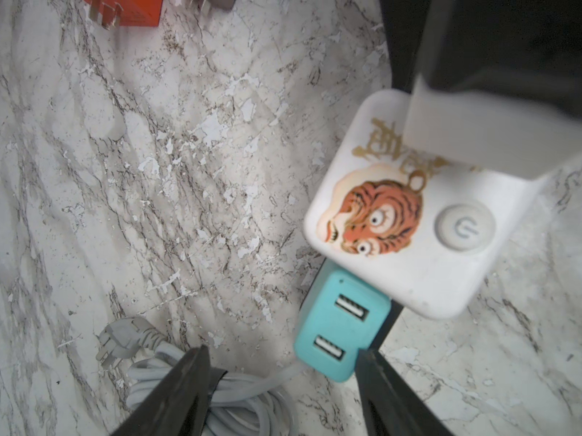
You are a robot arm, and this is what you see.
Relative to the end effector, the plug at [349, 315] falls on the right.
